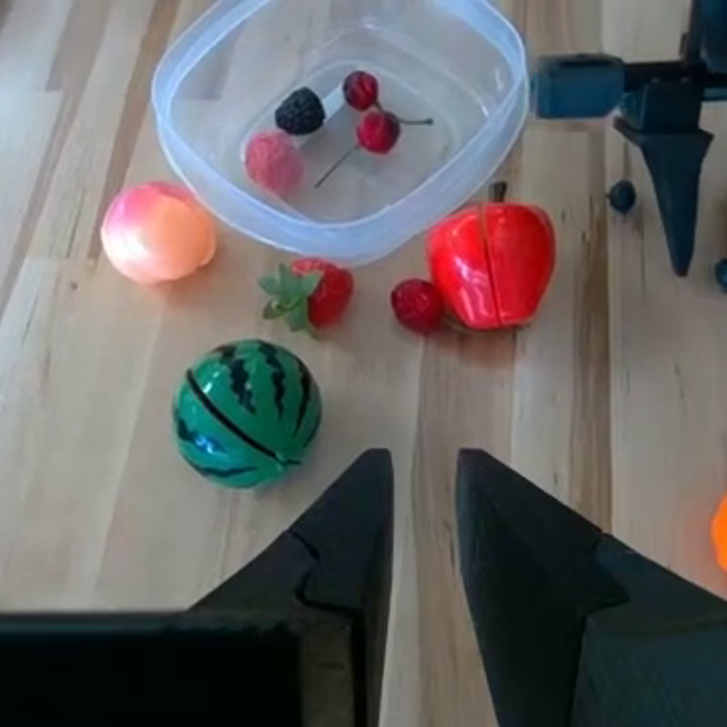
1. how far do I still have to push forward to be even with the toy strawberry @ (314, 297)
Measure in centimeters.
20.2
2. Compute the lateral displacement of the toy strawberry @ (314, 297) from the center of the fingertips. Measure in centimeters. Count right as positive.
-4.0
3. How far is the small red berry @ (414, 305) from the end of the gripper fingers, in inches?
8.0
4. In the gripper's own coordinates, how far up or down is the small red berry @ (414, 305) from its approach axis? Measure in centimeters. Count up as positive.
-2.1
